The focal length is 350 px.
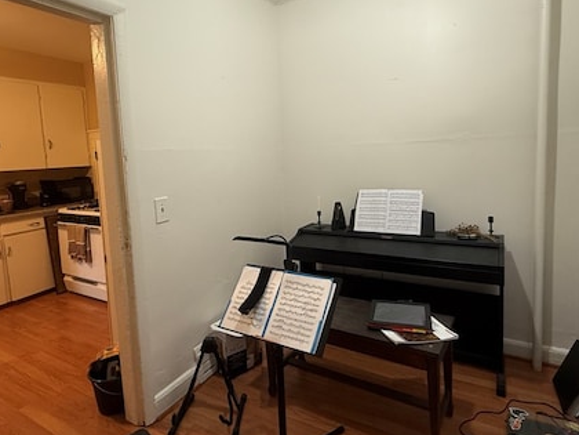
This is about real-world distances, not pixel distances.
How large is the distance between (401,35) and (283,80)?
986mm

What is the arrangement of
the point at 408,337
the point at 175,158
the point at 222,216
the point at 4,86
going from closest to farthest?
1. the point at 408,337
2. the point at 175,158
3. the point at 222,216
4. the point at 4,86

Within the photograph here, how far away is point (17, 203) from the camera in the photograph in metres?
3.81

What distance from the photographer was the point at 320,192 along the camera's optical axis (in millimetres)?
2852

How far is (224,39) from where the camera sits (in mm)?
2246

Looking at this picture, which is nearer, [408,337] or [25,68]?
[408,337]

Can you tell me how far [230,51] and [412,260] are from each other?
1.78 meters

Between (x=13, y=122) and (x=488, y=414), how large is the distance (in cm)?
469

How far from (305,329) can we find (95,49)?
1.62 metres

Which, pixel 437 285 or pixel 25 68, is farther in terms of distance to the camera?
pixel 25 68

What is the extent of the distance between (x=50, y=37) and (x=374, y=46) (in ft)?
9.85

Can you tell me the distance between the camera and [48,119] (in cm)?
388

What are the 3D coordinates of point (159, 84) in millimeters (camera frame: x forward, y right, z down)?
(1828, -689, -713)

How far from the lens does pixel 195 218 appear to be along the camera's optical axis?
2147 millimetres

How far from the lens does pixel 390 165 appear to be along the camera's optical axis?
8.28 feet

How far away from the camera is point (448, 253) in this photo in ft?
6.82

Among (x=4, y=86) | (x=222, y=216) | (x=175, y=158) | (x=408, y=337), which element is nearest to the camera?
(x=408, y=337)

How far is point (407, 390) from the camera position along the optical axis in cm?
210

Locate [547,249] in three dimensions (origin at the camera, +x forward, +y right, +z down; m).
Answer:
(2.14, 1.57, 0.18)

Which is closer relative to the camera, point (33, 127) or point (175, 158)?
point (175, 158)

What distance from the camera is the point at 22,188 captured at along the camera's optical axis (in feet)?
12.6

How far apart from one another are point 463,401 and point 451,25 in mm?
2242

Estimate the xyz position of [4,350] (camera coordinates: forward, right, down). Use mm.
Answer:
(2823, -2151, 979)
